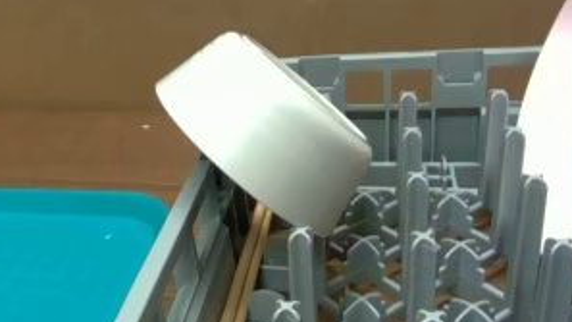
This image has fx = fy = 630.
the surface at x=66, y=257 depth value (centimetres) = 43.7
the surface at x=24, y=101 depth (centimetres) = 70.1
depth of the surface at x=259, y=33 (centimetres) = 61.7
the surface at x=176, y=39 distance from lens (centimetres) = 63.3
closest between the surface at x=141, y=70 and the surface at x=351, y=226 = surface at x=351, y=226
